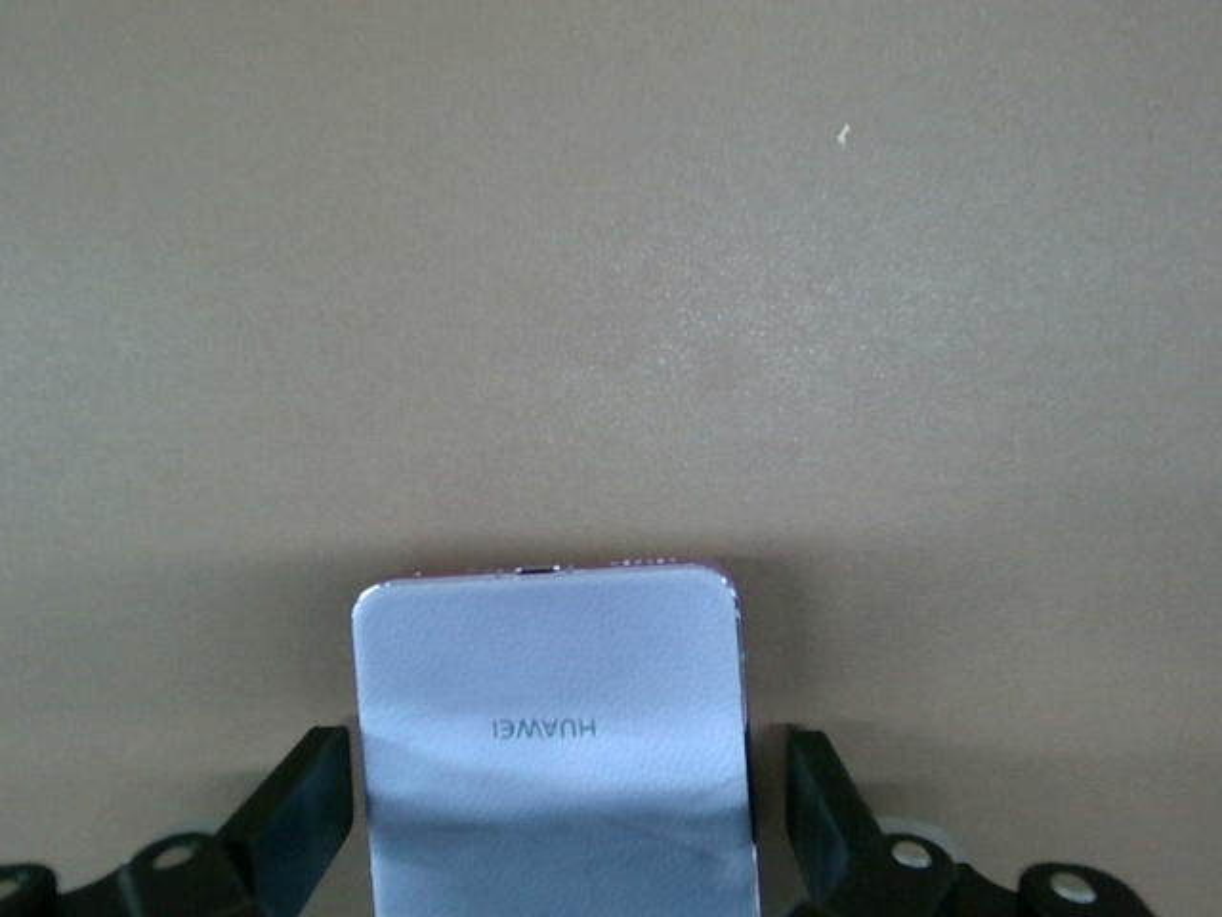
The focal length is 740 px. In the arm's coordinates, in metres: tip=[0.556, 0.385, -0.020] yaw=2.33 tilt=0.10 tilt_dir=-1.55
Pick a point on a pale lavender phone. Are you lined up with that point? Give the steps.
Pale lavender phone: pixel (554, 709)
Going straight down, the gripper lands at: (570, 746)
Offset right in the picture ≈ 0.002 m
Offset up in the picture ≈ 0.018 m
Picture right, in the arm's axes = (cos(yaw), sin(yaw)) = (cos(2.33), sin(2.33)) = (-0.688, 0.725)
Picture up, in the arm's axes = (-sin(yaw), cos(yaw)) = (-0.725, -0.688)
Move = offset right * picture right + offset up * picture up = 0.002 * (-0.688, 0.725) + 0.018 * (-0.725, -0.688) = (-0.014, -0.011) m
Target = tip + move = (0.556, 0.385) + (-0.014, -0.011) = (0.542, 0.374) m
Distance to move = sqrt((-0.014)^2 + (-0.011)^2) = 0.018 m
Lined up (within 0.02 m)? 0.018 < 0.02, so yes
